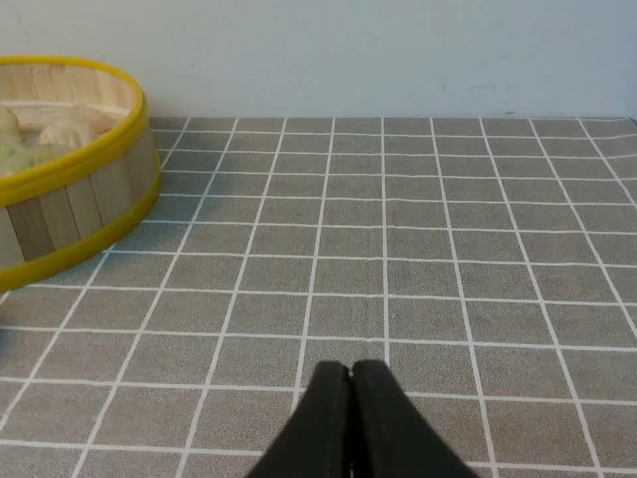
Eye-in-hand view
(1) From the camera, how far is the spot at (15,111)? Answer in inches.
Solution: 19.0 in
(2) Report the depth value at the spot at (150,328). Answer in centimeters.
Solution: 31.9 cm
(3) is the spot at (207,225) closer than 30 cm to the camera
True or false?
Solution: false
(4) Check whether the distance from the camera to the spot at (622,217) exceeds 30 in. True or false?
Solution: false
